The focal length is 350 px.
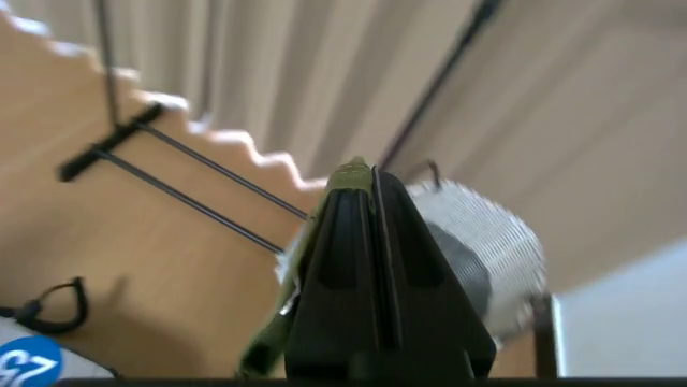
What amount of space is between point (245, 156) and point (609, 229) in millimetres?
1155

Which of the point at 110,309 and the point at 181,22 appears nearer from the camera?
the point at 110,309

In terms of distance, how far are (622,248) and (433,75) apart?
76.9 cm

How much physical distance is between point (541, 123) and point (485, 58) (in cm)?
21.9

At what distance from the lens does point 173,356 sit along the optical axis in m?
0.799

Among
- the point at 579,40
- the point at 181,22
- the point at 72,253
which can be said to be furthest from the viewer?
the point at 181,22

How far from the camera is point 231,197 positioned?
3.647 feet

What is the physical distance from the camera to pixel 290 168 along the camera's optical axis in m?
1.262

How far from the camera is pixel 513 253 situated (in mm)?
853

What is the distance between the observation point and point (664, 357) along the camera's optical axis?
82.8 centimetres

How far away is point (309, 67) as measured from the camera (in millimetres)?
985

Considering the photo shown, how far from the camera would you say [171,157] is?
112.1cm

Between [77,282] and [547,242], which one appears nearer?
[77,282]

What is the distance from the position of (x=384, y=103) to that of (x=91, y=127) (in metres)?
0.907

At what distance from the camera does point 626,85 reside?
28.85 inches

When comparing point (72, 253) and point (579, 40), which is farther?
point (72, 253)

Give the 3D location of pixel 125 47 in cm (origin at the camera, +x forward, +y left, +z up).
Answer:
(118.4, 73.0, 49.1)

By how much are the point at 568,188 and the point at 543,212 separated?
0.106 m

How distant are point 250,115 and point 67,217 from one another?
594mm

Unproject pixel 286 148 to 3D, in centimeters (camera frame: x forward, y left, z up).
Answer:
(124.0, 18.8, 15.3)

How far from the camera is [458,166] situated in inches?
39.41

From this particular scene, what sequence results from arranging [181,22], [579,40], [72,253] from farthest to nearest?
[181,22]
[72,253]
[579,40]

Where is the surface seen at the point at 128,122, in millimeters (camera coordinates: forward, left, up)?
(1121, 680, 225)
